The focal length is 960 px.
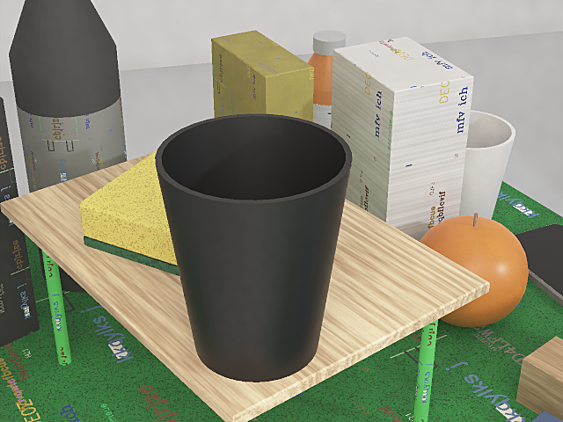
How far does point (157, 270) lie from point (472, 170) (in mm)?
322

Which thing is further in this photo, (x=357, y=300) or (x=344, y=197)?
(x=357, y=300)

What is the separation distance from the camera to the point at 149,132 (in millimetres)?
3054

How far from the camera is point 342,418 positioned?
0.63m

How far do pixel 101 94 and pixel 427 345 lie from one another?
0.29m

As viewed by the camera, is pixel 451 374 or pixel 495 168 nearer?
pixel 451 374

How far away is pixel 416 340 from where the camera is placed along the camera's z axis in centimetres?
69.8

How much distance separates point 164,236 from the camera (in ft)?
1.77

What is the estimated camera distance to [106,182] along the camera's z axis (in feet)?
2.12

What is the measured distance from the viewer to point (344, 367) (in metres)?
0.49

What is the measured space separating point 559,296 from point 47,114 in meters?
0.40

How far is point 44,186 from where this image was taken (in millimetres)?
707

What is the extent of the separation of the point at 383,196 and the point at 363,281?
0.18 meters

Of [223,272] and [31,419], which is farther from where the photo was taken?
[31,419]

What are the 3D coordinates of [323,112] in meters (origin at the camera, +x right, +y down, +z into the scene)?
(0.038, -0.089, 0.866)

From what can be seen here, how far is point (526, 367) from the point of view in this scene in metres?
0.62

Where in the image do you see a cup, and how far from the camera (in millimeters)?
(254, 246), 417 millimeters

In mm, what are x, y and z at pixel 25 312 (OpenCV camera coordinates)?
(-185, 74, 694)
